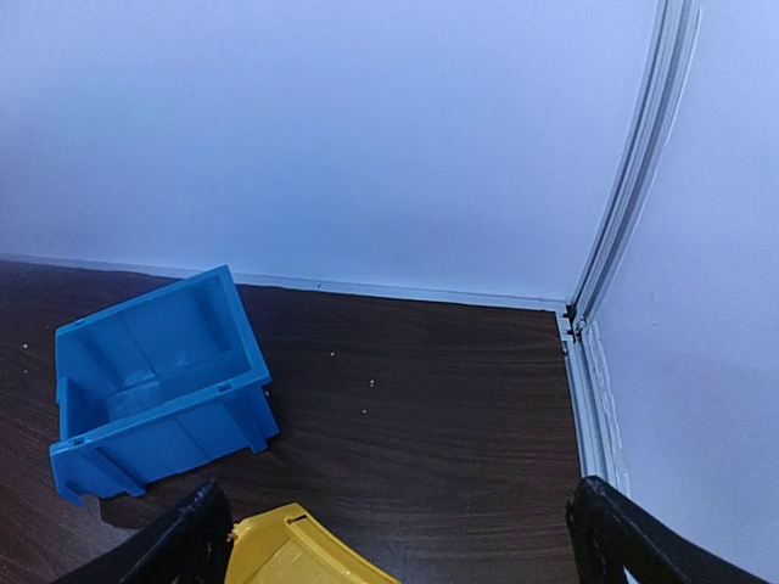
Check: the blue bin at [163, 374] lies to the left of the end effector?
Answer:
Yes
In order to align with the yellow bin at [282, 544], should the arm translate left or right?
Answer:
Left
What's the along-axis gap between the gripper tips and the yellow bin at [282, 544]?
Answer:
116 mm
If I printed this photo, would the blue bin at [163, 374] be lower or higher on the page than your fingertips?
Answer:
Higher
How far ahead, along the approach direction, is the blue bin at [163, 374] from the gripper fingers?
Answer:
274 mm
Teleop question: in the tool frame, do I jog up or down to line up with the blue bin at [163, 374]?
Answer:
Down
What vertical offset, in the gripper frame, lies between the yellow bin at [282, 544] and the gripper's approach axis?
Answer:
220 mm down
